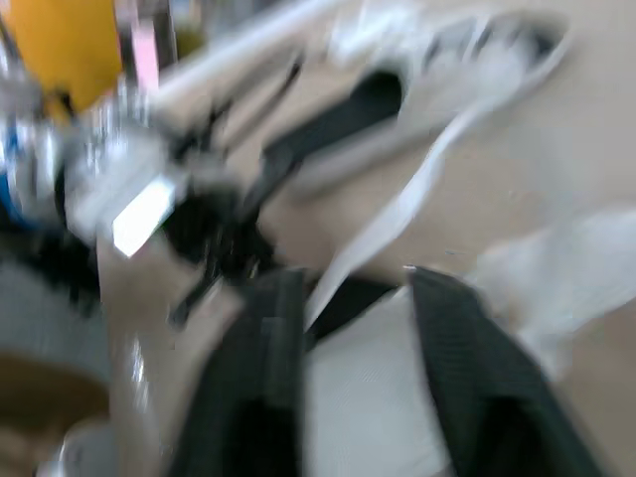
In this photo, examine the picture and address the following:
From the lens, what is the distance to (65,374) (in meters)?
0.882

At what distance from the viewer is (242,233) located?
0.219 meters

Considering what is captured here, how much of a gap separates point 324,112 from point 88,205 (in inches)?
8.64

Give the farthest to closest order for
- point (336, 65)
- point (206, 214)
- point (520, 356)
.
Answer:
point (336, 65), point (206, 214), point (520, 356)

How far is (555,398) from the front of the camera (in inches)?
2.45

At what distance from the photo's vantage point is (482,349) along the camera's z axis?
0.220 feet

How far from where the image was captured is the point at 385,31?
411 millimetres

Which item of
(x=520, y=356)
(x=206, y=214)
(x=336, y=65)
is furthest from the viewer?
(x=336, y=65)

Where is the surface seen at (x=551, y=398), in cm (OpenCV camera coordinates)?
(3.9, 2.6, 6.2)

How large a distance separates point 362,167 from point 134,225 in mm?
179

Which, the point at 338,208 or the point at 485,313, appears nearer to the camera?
the point at 485,313

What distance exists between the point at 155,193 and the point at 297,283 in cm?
11.9

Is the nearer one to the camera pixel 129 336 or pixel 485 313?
pixel 485 313

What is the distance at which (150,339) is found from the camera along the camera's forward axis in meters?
0.272

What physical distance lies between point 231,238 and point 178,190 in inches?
1.85

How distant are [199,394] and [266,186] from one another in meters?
0.169

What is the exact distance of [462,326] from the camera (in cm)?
7.1

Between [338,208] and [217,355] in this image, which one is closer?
[217,355]

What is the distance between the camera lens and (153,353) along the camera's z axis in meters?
0.264

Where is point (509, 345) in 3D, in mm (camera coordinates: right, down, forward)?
(34, 18, 68)

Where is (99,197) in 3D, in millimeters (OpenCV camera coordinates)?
(-98, -20, 170)

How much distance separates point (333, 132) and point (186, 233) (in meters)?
0.154

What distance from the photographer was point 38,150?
0.222m
